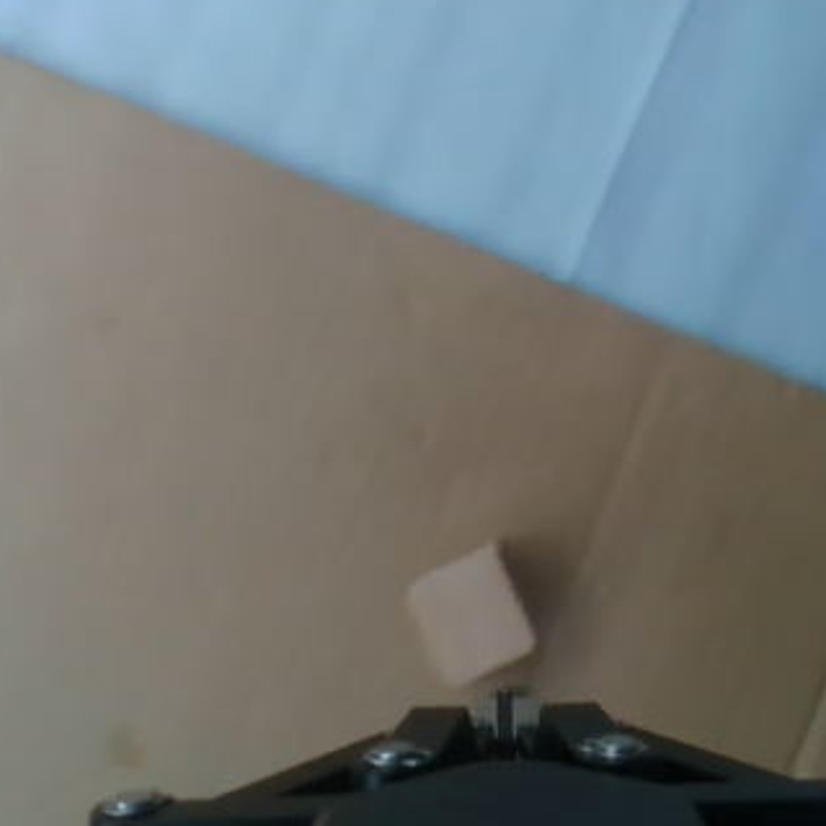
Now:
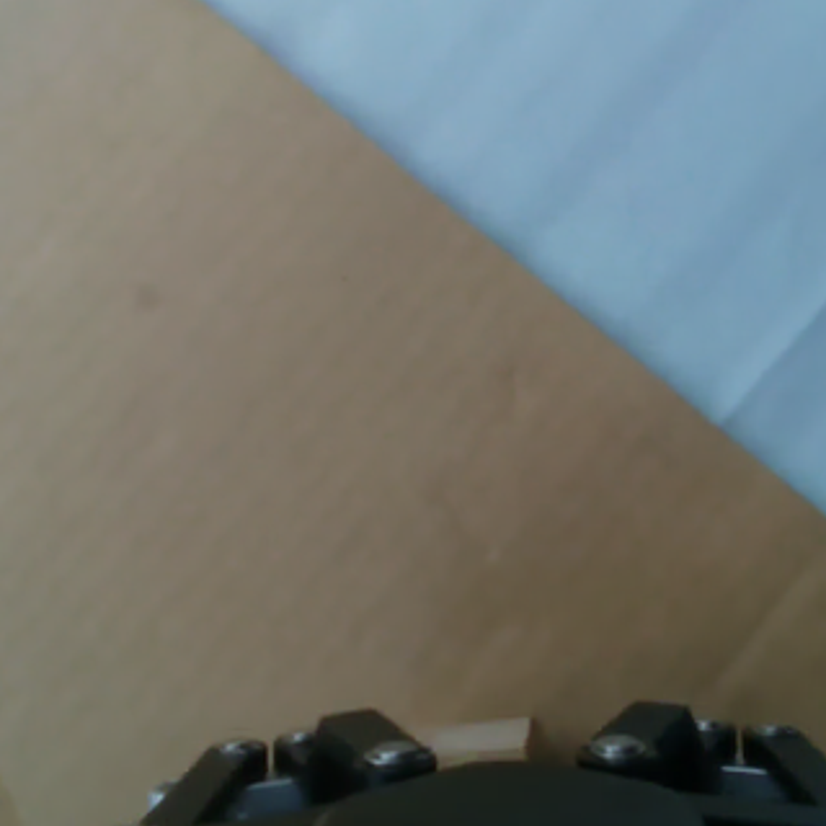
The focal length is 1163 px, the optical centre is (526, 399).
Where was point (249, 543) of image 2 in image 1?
[249, 481]
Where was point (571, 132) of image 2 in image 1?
[388, 97]
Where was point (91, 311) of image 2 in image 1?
[66, 347]
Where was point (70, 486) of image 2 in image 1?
[98, 483]
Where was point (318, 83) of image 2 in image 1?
[180, 117]
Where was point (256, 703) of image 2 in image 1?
[295, 594]
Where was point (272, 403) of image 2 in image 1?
[230, 373]
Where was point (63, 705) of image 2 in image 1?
[150, 644]
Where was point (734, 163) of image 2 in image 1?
[517, 84]
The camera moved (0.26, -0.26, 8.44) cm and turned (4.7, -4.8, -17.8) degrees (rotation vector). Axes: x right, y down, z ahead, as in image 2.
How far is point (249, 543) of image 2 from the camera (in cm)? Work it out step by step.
In image 1: (249, 481)
Lens distortion: small
Without the rotation = (249, 481) rotated by (-4.7, 4.8, 17.8) degrees = (321, 501)
Parallax in x = 321 - 249 = 72 px
Pixels from centre = 321 - 526 = -205 px
Depth = (focal length * move right - pixels from centre * move ahead) / parallax = (1163 * 0.26 - (-205) * 8.44) / 72 = (302.38 - (-1730.2)) / 72 = 2032.58 / 72 = 28.2 cm
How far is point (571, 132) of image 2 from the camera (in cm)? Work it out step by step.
In image 1: (388, 97)
Lens distortion: small
Without the rotation = (388, 97) rotated by (-4.7, 4.8, 17.8) degrees = (568, 184)
Parallax in y = 184 - 132 = 52 px
Pixels from centre = 184 - 399 = -215 px
Depth = (focal length * move down - pixels from centre * move ahead) / parallax = (1163 * (-0.26) - (-215) * 8.44) / 52 = (-302.38 - (-1814.6)) / 52 = 1512.22 / 52 = 29.1 cm
